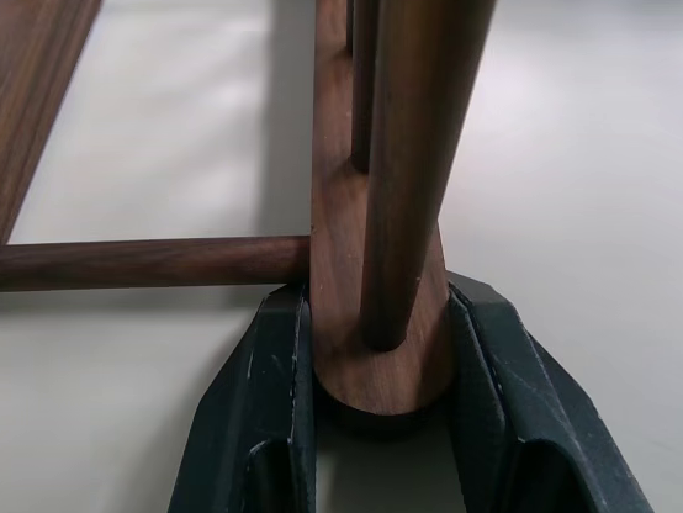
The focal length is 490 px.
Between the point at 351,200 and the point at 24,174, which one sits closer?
the point at 351,200

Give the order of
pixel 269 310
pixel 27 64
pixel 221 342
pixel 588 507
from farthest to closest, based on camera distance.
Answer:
1. pixel 27 64
2. pixel 221 342
3. pixel 269 310
4. pixel 588 507

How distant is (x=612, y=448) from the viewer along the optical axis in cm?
6.0

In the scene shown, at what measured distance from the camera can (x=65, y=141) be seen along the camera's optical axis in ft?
0.460

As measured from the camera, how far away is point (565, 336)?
0.099 metres

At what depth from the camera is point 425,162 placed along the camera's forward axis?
0.054m

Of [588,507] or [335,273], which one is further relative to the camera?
[335,273]

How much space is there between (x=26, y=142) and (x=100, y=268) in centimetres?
6.1

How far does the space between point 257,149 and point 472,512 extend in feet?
0.320

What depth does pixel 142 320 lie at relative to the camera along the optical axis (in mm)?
104

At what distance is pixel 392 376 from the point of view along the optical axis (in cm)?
7.8

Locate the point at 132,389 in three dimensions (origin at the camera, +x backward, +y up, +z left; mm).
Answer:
(-95, -26, 42)

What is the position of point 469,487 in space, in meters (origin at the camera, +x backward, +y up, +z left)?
(-0.072, -0.034, -0.019)

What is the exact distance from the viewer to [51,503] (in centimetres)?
8.3

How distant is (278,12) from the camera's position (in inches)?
6.50

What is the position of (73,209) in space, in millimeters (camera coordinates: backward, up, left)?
(-126, 13, 71)

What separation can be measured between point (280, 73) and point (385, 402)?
109 mm

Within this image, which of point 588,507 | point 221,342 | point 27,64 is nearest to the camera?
point 588,507

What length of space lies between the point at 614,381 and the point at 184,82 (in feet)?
0.457

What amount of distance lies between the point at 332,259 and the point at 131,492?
0.054m

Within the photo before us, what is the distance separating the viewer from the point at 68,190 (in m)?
0.130

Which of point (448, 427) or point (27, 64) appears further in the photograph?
point (27, 64)

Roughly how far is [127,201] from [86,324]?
1.39 inches
